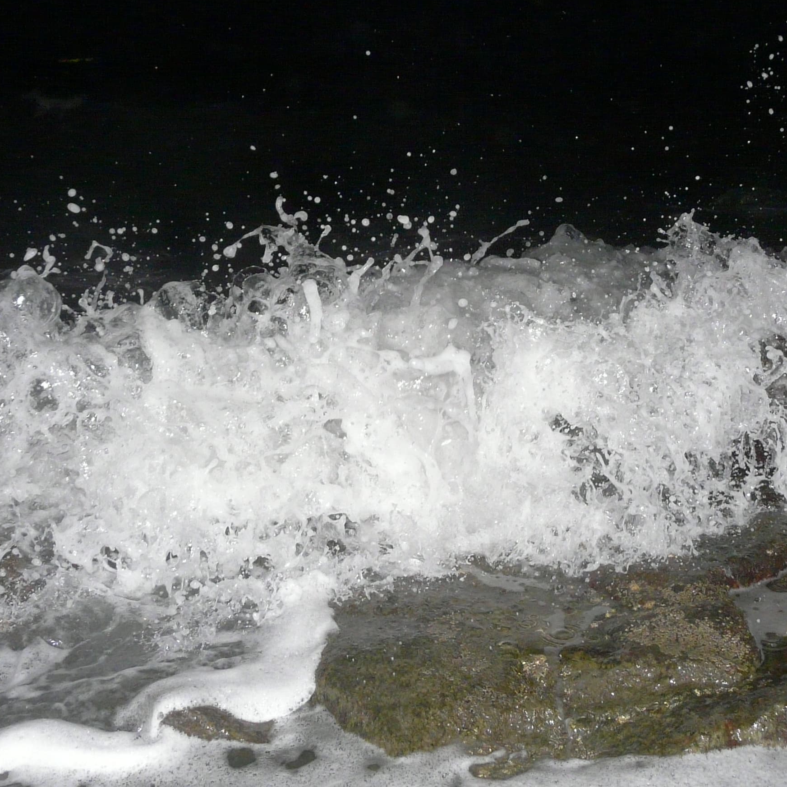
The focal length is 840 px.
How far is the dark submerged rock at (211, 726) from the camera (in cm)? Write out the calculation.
Opposite edges: (167, 714), (270, 740)
Actual size ≈ 30.1 cm
Apparent size = √((270 − 167)² + (740 − 714)²) = 106 px
Depth = focal length × actual size / apparent size = 840 × 30.1 / 106 = 238.5 cm
